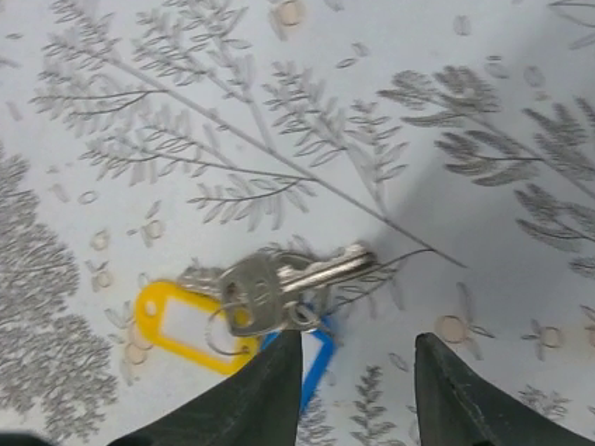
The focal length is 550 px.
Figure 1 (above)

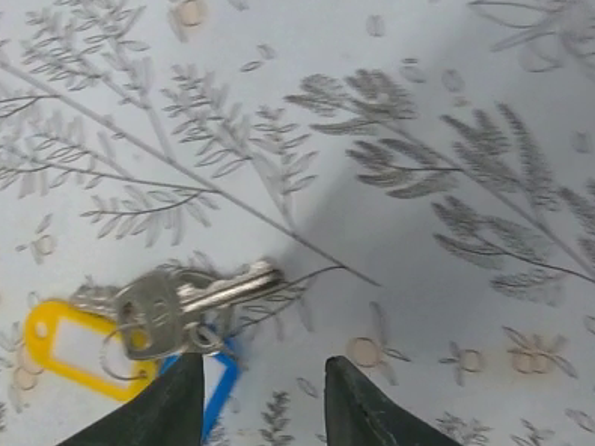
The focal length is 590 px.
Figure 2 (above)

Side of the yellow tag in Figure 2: left.
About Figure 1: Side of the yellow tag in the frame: left.
